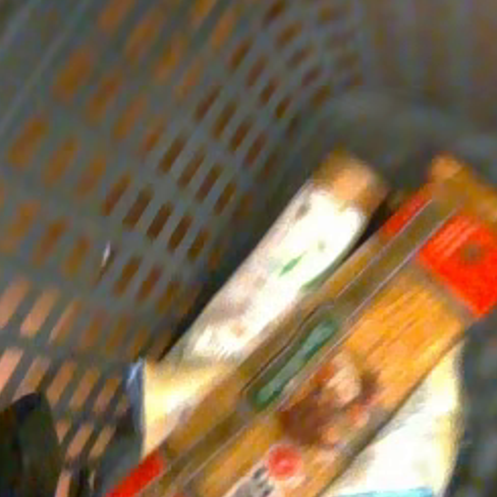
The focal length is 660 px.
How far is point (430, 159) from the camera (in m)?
0.430
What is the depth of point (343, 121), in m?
0.442
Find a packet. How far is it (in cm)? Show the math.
Position in the image: (282, 426)
Endpoints: (265, 342), (367, 442)
Apparent size = sqrt((367 - 265)^2 + (442 - 342)^2) = 143 px
Physical size ≈ 8.1 cm
Distance = focal length * physical size / apparent size = 660 * 8.1 / 143 = 37.4 cm
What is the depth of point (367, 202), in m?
0.420
